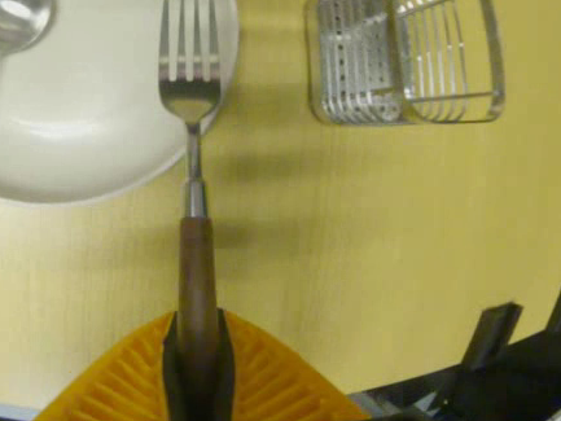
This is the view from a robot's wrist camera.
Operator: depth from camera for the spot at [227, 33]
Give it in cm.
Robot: 20.9cm
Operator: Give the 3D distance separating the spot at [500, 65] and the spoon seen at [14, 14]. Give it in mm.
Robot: 274mm
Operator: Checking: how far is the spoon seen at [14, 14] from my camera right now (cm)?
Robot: 17.7cm
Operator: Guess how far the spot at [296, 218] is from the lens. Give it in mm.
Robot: 274mm
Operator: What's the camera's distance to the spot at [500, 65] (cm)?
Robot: 20.1cm
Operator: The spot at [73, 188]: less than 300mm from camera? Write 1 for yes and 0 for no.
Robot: 1
